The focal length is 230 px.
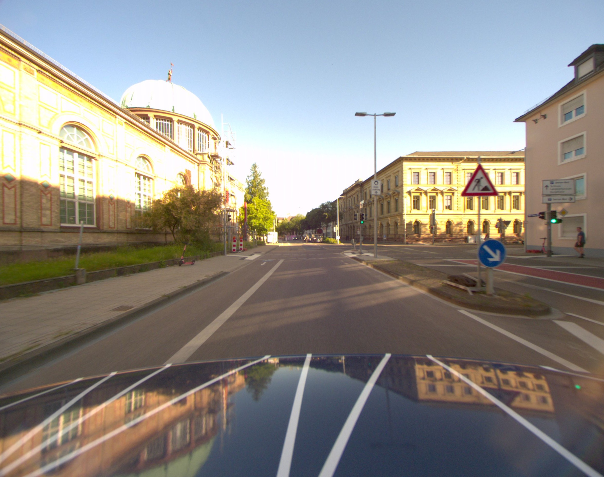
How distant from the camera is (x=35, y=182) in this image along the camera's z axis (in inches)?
444

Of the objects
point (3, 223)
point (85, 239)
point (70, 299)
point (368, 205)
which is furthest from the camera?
point (368, 205)

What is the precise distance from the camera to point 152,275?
988 cm

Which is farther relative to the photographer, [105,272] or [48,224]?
[48,224]

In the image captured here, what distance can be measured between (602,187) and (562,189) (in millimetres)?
1727

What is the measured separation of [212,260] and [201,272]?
4737 millimetres

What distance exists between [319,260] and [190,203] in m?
9.37

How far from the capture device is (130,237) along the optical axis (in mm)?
16834

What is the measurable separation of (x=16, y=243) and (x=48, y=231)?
4.61ft

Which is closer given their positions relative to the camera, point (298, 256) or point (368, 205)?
point (298, 256)

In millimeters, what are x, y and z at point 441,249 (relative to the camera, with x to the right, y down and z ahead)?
(15296, 1190, 24970)

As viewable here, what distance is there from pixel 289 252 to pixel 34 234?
16.8 m

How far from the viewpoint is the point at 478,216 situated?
4364 centimetres

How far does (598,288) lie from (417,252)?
13.0m

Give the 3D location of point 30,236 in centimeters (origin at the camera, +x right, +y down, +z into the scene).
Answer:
(-1226, -11, 1102)

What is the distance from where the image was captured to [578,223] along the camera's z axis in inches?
589

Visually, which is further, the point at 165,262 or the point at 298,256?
the point at 298,256

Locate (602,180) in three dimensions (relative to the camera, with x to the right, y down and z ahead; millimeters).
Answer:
(18277, -3501, 13529)

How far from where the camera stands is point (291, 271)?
36.1 feet

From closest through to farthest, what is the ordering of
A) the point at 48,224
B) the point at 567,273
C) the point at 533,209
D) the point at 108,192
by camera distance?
the point at 567,273 → the point at 48,224 → the point at 108,192 → the point at 533,209

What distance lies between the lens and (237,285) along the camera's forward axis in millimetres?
8396

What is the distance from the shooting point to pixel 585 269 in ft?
34.1

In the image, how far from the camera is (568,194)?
1448cm
